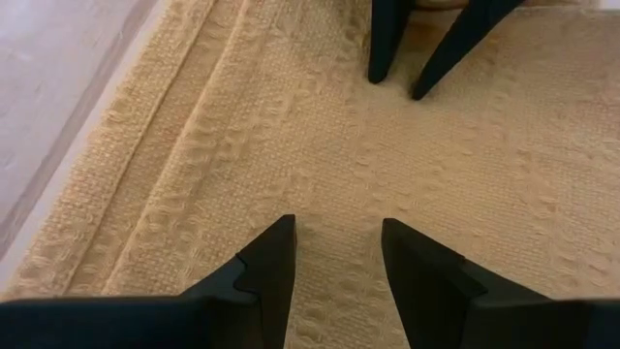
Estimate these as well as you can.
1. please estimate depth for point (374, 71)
About 5.5 inches.
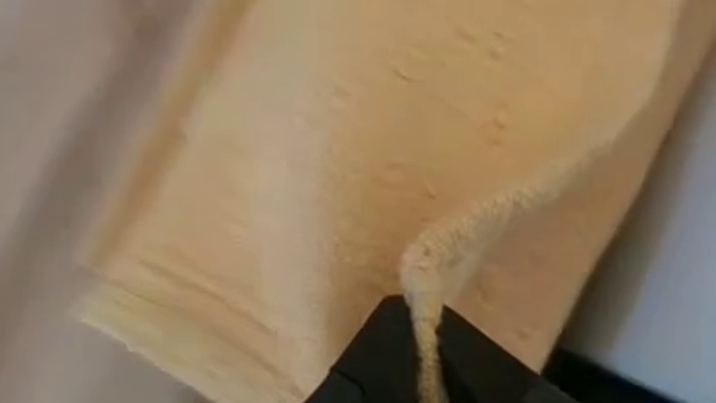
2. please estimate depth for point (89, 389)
About 8.4 inches.
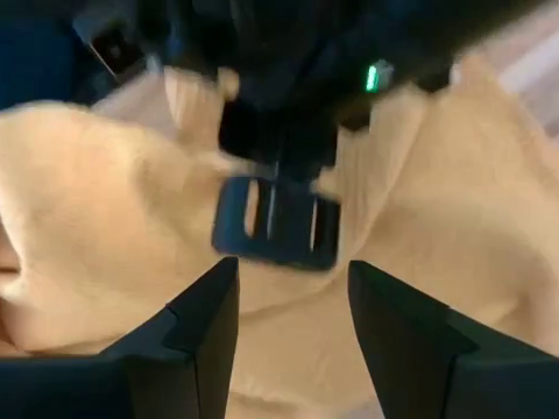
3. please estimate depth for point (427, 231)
About 8.8 inches.
